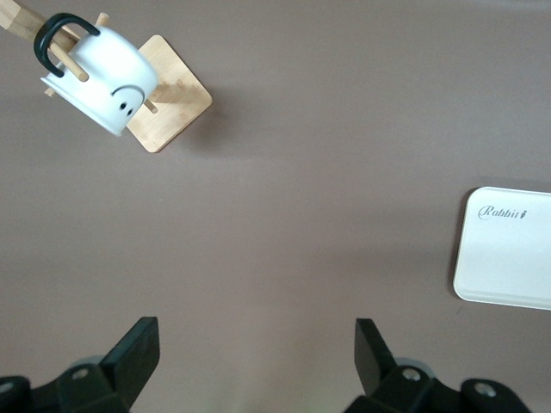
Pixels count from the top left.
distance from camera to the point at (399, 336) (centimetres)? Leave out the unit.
66.0
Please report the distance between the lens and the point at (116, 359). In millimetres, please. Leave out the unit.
115
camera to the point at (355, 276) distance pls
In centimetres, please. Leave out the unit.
65.1
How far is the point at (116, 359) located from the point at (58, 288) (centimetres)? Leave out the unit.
70.2
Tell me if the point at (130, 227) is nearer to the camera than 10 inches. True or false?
False
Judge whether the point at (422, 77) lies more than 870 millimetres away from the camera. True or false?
False
